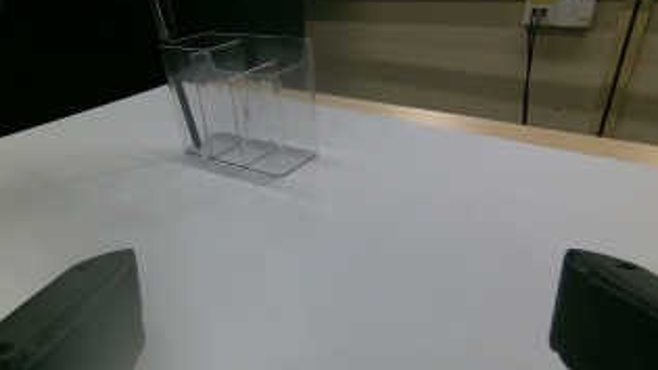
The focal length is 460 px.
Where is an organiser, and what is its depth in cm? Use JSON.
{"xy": [245, 103], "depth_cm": 36.1}
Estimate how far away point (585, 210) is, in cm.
30.6
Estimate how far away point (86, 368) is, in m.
0.069
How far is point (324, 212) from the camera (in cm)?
32.9
